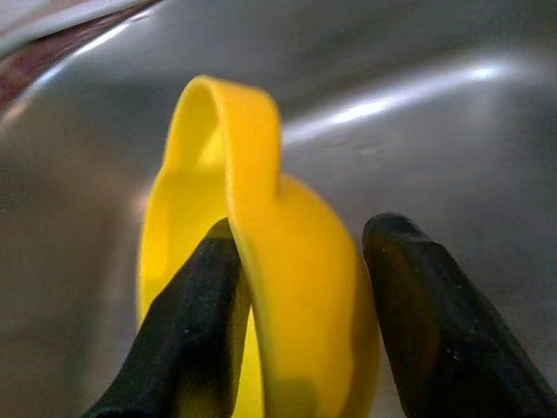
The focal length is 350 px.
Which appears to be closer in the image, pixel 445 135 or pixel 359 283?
pixel 359 283

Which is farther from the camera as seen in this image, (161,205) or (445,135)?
(445,135)

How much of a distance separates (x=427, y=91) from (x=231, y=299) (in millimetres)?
231

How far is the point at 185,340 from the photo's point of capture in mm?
56

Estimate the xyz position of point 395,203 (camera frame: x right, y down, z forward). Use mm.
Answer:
(80, -2, 236)

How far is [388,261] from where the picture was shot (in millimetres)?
77

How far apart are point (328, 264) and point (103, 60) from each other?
224 millimetres

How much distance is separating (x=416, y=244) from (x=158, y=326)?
0.052 m

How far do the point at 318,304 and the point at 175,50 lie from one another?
0.205 m

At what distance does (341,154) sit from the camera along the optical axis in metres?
0.269

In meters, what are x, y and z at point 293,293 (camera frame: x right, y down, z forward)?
(0.003, 0.018, 0.070)

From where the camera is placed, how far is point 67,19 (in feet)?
0.721

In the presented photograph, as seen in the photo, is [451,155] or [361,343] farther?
[451,155]

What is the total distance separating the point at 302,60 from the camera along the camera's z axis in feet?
0.748

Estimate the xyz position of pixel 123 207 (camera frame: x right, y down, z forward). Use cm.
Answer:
(-13.2, 0.2, 30.2)

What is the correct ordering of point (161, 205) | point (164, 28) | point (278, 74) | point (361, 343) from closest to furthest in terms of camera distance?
point (361, 343), point (161, 205), point (164, 28), point (278, 74)

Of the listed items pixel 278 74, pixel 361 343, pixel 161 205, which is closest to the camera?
pixel 361 343

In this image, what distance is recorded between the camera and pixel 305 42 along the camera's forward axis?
0.216 metres

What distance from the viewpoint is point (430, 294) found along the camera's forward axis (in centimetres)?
6.3

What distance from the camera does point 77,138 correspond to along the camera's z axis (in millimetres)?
260

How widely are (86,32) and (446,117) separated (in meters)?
0.242

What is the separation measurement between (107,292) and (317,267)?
255 mm

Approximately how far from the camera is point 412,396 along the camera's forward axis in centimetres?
6.7
